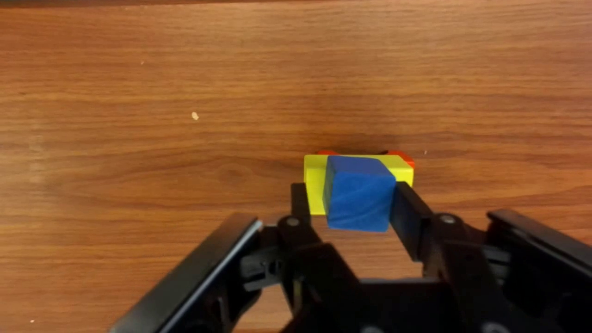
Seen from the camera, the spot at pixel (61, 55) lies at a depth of 23.5 cm.
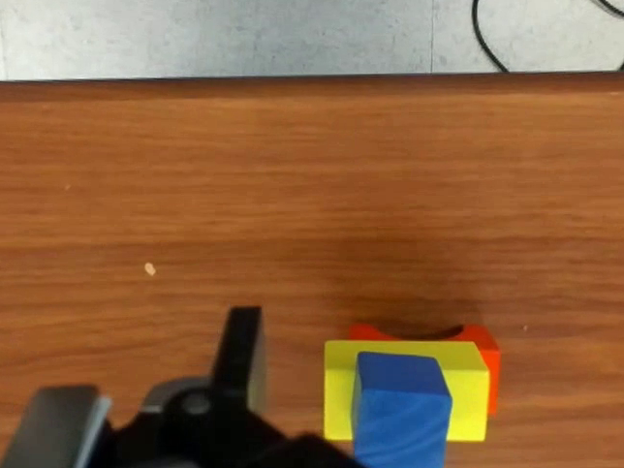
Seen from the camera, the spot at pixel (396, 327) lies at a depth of 32.2 cm.
